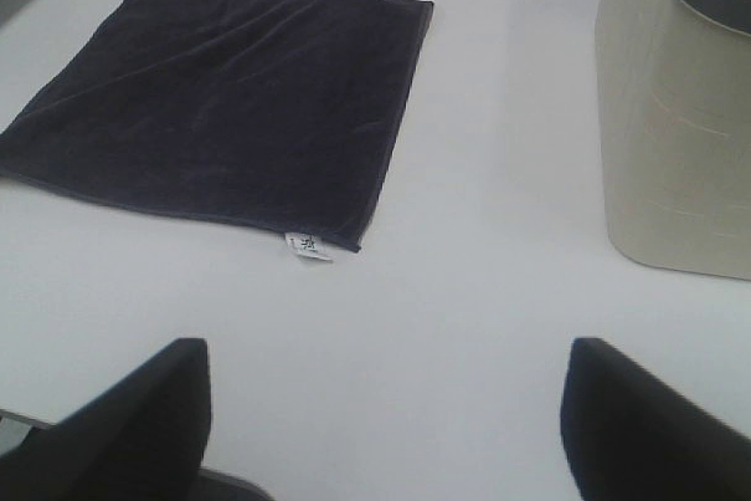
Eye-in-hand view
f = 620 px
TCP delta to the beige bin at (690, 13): Right by 14.7 centimeters, up by 5.8 centimeters, forward by 20.5 centimeters.
